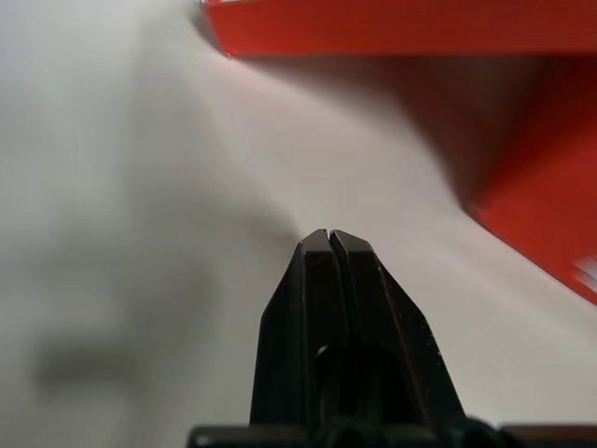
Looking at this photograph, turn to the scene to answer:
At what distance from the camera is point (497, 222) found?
0.456 feet

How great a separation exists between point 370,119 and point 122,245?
0.11 meters

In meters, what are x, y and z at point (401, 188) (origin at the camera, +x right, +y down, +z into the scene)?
(0.040, -0.015, 0.142)

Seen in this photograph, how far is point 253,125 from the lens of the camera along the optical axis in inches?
5.58

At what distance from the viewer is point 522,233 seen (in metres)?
0.14

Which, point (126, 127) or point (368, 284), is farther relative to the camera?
point (126, 127)

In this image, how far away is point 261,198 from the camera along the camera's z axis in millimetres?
130

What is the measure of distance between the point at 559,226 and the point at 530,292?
2.7 cm

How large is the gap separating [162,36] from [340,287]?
13.8 centimetres

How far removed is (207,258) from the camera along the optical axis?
118mm

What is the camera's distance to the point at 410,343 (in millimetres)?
62

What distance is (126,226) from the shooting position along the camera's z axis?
120 millimetres

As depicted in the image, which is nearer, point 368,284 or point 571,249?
point 368,284

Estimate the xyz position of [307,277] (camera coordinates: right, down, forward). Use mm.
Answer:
(2, 10, 70)

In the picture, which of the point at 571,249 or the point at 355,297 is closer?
the point at 355,297

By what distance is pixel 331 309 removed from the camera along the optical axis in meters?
0.06

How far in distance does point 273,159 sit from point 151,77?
5.9cm

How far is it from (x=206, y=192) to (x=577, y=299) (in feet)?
0.47

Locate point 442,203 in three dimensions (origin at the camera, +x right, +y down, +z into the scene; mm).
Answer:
(57, -9, 143)

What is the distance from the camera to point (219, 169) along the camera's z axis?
0.13m

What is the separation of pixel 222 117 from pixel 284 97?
27 mm
